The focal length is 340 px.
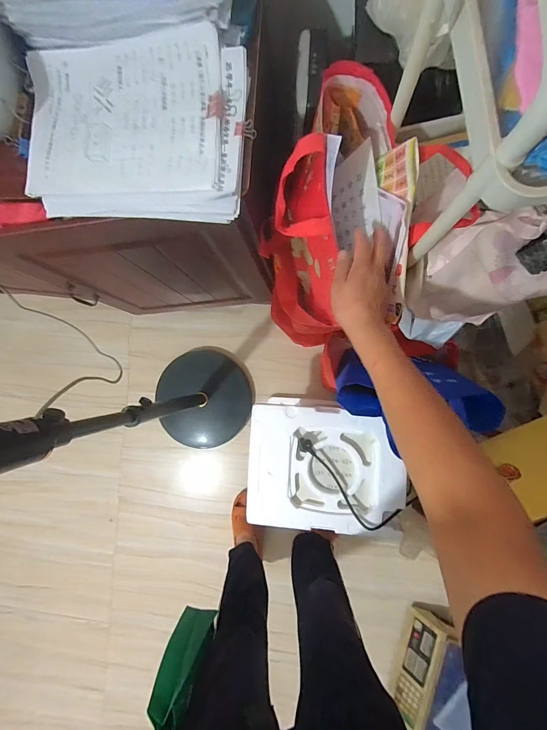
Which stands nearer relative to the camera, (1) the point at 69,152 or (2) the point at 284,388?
(1) the point at 69,152

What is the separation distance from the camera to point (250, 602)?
0.87 meters

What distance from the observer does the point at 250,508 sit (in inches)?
33.92

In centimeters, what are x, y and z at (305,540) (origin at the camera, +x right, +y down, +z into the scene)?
(9.7, 53.3, 102.2)

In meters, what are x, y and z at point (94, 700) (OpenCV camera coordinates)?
(-0.709, 1.328, 1.330)

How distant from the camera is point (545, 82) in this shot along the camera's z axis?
0.19m

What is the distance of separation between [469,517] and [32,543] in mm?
1685

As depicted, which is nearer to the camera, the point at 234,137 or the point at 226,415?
the point at 234,137

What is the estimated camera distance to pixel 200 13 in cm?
44.4

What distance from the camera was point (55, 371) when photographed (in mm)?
1491

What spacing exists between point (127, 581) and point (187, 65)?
156.2cm

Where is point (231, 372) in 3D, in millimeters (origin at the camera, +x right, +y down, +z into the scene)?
(-148, 27, 1190)

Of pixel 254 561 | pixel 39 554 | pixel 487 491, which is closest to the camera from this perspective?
pixel 487 491

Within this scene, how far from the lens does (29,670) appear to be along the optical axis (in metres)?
1.42

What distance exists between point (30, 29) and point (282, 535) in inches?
56.68

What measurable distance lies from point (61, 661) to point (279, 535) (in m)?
1.06

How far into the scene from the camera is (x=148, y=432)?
1207 millimetres

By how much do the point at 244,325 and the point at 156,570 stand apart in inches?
39.11

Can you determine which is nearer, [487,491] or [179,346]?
[487,491]

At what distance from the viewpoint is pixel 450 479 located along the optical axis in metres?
0.28

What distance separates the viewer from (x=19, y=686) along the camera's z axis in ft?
4.67

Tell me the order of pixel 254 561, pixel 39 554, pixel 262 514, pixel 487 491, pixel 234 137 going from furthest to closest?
1. pixel 39 554
2. pixel 254 561
3. pixel 262 514
4. pixel 234 137
5. pixel 487 491

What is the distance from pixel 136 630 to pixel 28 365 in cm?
115.8
